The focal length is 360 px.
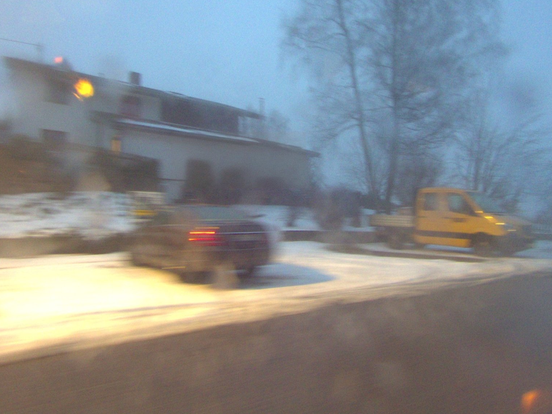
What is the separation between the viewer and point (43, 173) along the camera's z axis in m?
12.7

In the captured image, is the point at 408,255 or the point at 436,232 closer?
the point at 408,255

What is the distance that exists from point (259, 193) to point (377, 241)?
40.8 ft

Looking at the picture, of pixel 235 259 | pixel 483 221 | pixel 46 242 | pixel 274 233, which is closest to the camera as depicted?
pixel 235 259

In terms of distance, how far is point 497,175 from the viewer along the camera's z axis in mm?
19902

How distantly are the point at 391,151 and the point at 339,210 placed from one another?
10557 millimetres

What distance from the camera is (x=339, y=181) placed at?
15104mm

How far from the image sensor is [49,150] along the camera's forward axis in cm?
1308

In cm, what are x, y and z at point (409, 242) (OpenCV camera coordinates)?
(562, 146, 1537)

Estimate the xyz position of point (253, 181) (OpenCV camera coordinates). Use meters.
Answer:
(-1.60, -1.72, 25.32)

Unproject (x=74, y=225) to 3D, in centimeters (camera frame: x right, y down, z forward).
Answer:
(-586, 51, 1015)

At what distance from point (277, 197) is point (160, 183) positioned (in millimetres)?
9059

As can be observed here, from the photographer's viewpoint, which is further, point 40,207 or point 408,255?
point 40,207

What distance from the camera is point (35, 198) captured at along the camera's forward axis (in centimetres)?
1191

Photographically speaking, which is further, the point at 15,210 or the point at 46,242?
the point at 15,210

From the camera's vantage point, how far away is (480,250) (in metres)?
11.6

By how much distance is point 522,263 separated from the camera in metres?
9.44

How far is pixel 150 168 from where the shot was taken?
17579 mm

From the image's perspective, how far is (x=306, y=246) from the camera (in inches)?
515

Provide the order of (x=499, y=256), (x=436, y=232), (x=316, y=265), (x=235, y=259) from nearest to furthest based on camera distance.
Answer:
1. (x=235, y=259)
2. (x=316, y=265)
3. (x=499, y=256)
4. (x=436, y=232)

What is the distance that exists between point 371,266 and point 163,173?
51.6ft

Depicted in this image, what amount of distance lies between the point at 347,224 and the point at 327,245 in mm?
4441

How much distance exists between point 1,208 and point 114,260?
4927 millimetres
